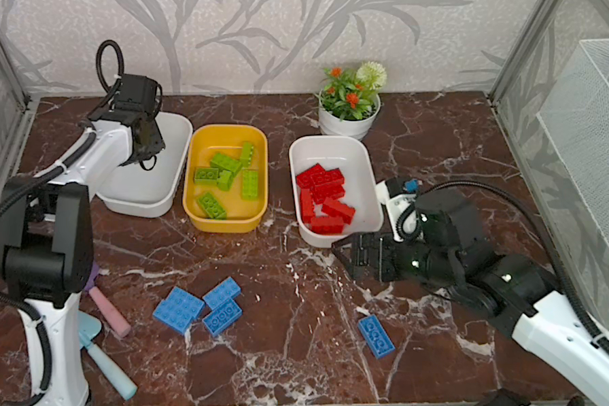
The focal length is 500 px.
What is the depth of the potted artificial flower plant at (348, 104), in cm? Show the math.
Edges: (341, 136), (355, 71)
True size ≈ 14.3 cm
Apparent size = √((355 - 341)² + (136 - 71)²) = 66 px
Depth = focal length · true size / apparent size = 500 · 14.3 / 66 = 108.3 cm
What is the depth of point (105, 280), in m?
0.932
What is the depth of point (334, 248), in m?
0.747
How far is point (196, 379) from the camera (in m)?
0.822
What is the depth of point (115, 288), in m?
0.920
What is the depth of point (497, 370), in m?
0.830
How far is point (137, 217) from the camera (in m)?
1.011
